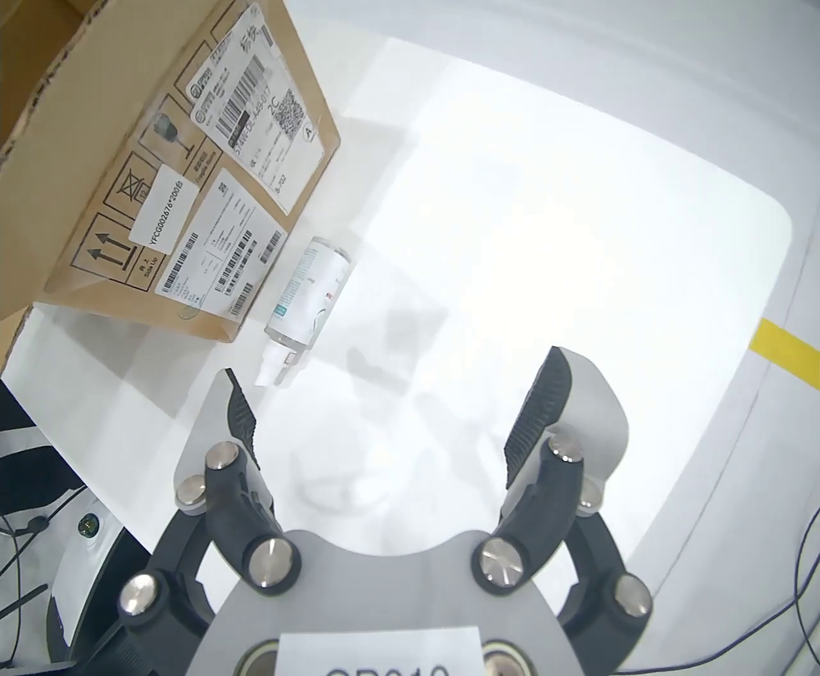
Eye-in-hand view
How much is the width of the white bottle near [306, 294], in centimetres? 4.2 centimetres.
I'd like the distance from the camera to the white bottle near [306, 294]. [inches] 10.5 inches.
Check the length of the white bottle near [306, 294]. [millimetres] 145 millimetres.
